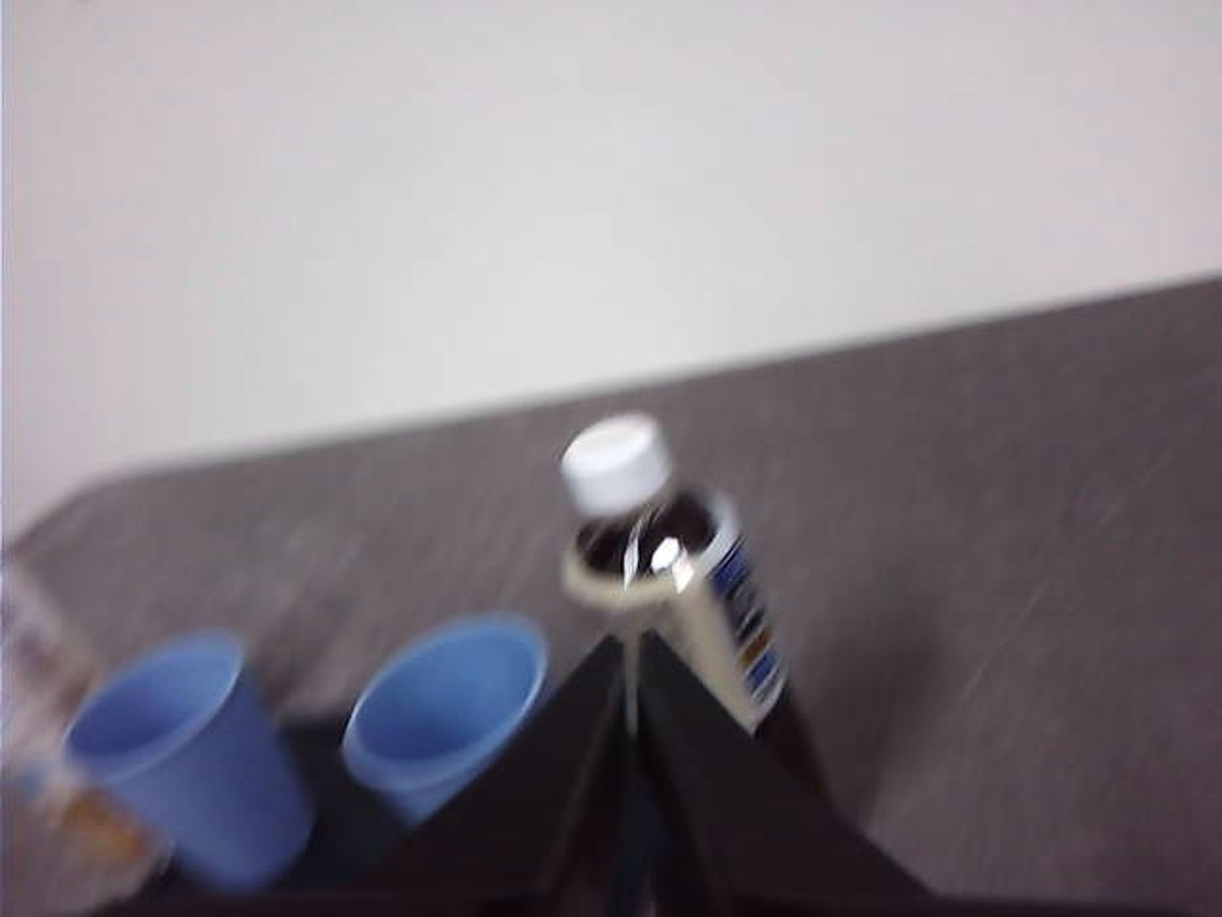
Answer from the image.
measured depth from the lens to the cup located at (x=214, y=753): 38.1 cm
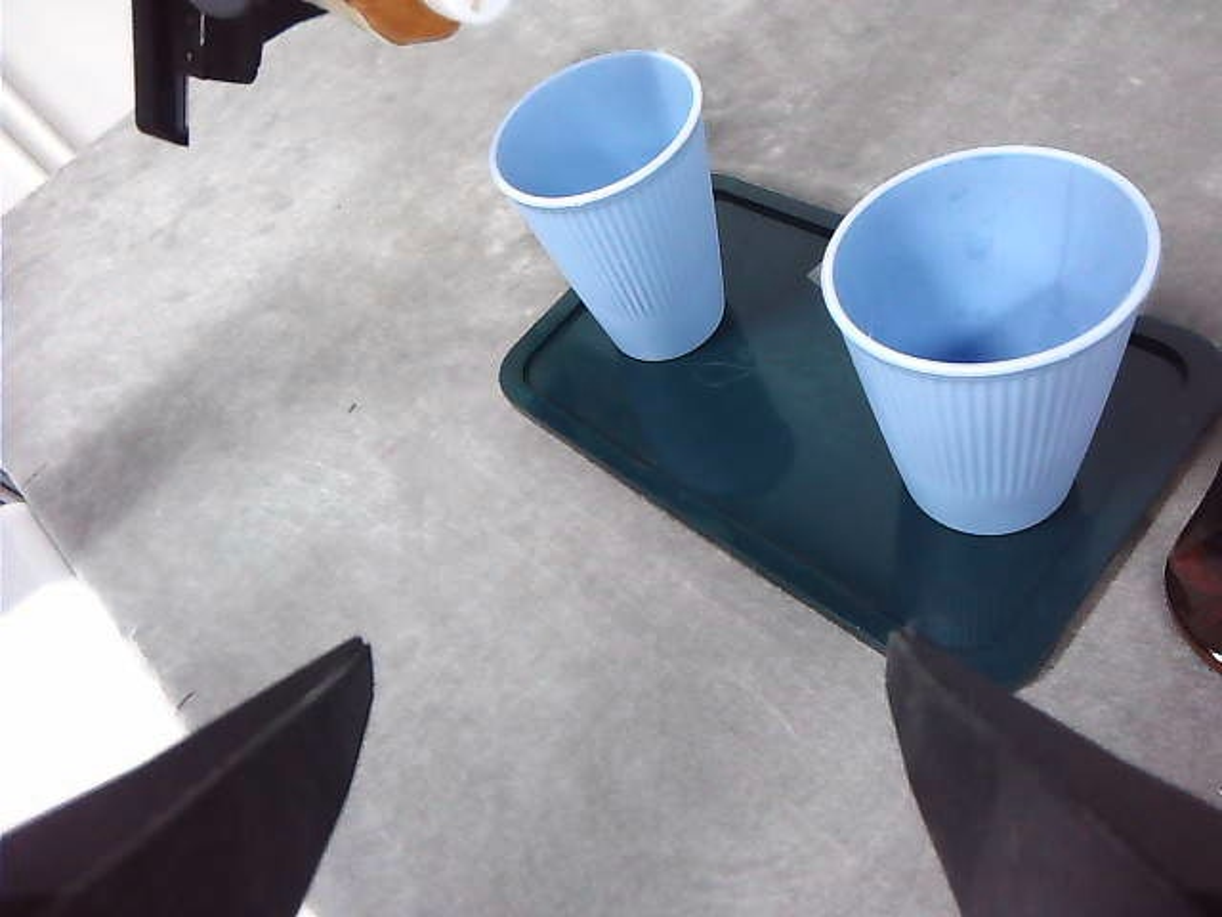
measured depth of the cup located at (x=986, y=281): 28.3 cm
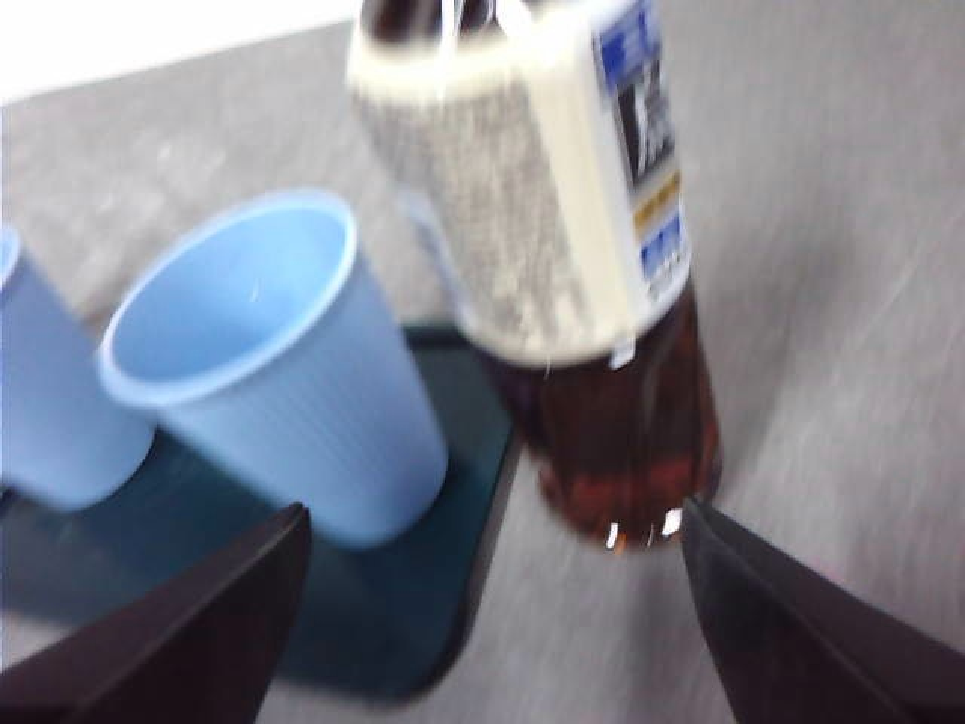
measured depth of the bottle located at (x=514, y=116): 11.1 cm
